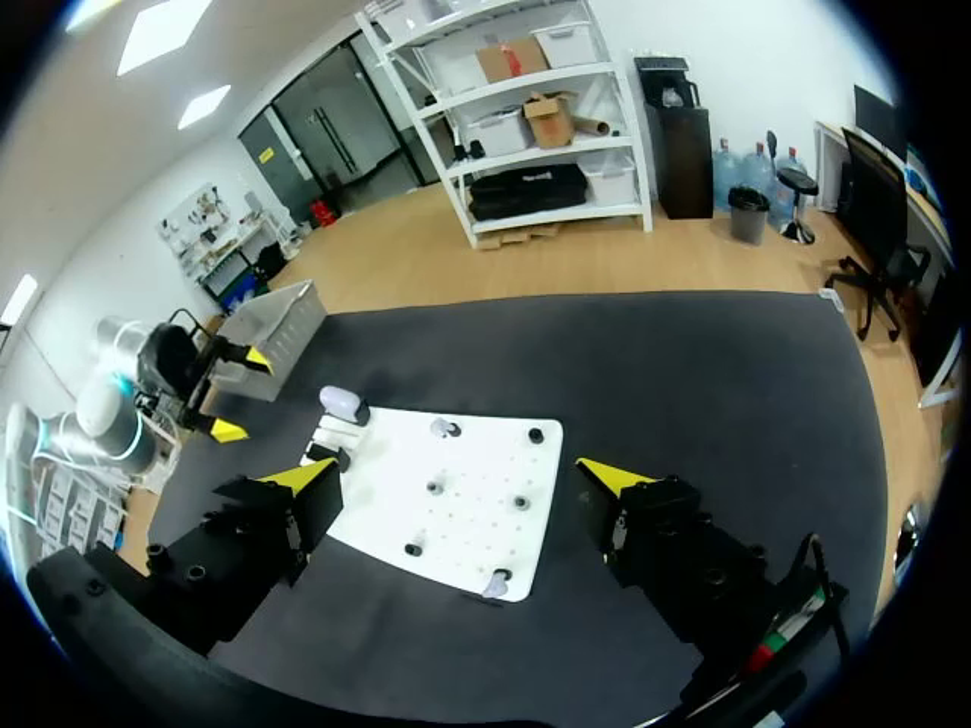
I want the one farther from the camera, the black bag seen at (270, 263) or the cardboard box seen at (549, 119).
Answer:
black bag
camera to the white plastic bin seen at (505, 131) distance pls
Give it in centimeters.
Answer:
140.8
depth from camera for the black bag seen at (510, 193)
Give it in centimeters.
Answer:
182.8
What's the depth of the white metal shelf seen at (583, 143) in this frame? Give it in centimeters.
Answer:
132.8
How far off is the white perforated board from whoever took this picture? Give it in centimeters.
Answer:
25.8
